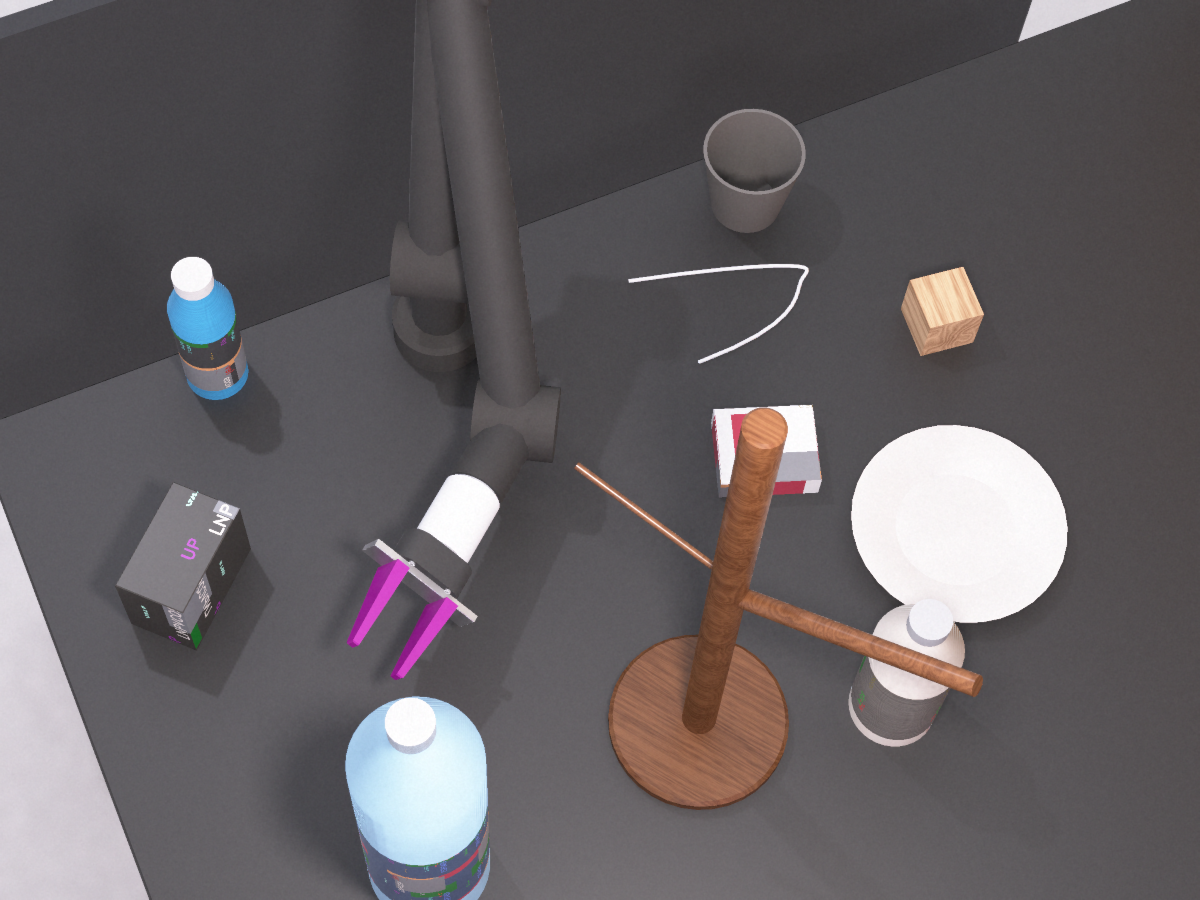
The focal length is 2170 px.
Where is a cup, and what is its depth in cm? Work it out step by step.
Pixel: (751, 166)
Edges: (719, 221), (773, 113)
Apparent size = √((773 − 719)² + (221 − 113)²) = 121 px
Physical size ≈ 9.9 cm
Depth = focal length × physical size ÷ apparent size = 2170 × 9.9 ÷ 121 = 177.5 cm
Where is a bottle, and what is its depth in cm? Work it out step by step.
Pixel: (206, 331)
Edges: (174, 337), (236, 319)
Apparent size = √((236 − 174)² + (337 − 319)²) = 65 px
Physical size ≈ 4.9 cm
Depth = focal length × physical size ÷ apparent size = 2170 × 4.9 ÷ 65 = 163.6 cm
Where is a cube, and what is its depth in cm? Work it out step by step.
Pixel: (942, 311)
Edges: (932, 274), (951, 347)
Apparent size = √((951 − 932)² + (347 − 274)²) = 75 px
Physical size ≈ 6.2 cm
Depth = focal length × physical size ÷ apparent size = 2170 × 6.2 ÷ 75 = 179.4 cm
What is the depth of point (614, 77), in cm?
217.6
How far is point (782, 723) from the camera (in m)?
1.610
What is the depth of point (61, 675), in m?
2.574
